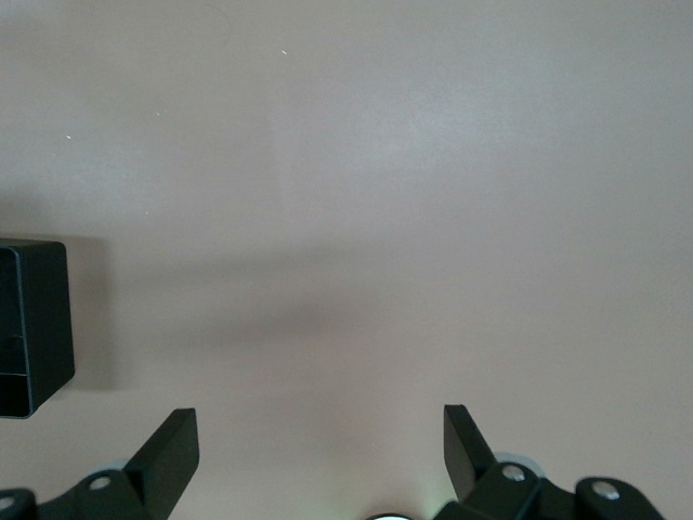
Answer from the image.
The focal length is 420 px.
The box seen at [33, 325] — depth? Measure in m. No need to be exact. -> around 0.56 metres
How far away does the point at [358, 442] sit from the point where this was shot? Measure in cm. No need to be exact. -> around 68 centimetres
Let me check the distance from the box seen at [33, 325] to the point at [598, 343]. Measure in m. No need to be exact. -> around 0.81 metres
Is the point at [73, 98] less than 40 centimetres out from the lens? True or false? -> false
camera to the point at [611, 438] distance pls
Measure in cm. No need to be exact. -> around 66 centimetres
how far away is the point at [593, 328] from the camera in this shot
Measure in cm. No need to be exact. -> around 63 centimetres
